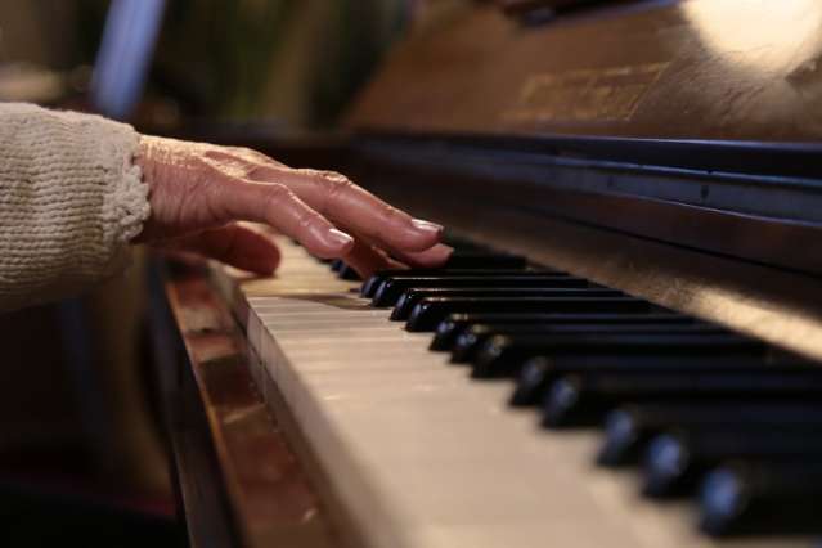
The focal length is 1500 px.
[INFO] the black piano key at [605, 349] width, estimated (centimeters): 0.9
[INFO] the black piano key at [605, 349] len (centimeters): 8.5
